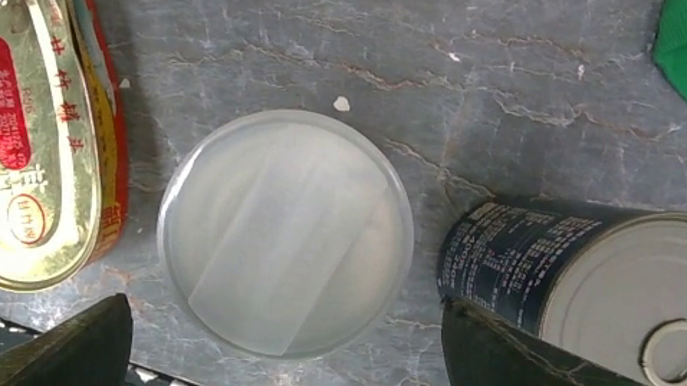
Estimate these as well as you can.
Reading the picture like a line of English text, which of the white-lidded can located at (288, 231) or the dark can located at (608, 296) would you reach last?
The dark can

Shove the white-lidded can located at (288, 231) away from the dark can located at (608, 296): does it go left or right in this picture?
Left

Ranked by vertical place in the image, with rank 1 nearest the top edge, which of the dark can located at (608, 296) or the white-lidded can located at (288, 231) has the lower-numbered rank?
The white-lidded can

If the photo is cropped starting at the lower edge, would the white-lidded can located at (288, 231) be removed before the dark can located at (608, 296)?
No

